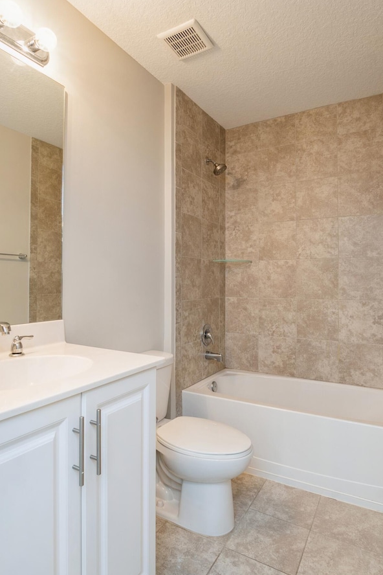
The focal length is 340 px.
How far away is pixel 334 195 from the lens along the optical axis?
2614 mm

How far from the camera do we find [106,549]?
102 cm

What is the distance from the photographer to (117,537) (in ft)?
3.47

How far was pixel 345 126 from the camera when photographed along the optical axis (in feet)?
8.41

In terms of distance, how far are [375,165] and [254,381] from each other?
6.10ft

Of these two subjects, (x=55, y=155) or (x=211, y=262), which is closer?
(x=55, y=155)

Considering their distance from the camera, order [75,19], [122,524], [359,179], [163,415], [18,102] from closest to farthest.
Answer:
[122,524] < [18,102] < [75,19] < [163,415] < [359,179]

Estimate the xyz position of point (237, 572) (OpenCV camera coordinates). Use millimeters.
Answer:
(185, 1139, 1399)

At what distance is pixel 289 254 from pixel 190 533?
1.99 m

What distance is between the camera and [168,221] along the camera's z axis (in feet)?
7.61

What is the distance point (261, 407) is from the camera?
2.15 meters

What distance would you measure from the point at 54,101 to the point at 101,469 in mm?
1504

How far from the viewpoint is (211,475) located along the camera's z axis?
157 centimetres

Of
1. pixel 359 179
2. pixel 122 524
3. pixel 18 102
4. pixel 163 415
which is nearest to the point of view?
pixel 122 524

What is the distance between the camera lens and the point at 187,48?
193 centimetres

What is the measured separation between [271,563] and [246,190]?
2.49 metres

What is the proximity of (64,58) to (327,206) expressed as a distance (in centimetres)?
199

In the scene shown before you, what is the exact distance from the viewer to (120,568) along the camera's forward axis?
107cm

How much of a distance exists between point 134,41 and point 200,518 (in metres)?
2.49

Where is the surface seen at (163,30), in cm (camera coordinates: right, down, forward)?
(-15, -135, 179)

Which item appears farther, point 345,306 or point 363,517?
point 345,306

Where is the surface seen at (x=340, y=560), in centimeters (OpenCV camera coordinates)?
(62, 114, 147)

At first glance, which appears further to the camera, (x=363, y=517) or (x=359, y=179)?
(x=359, y=179)
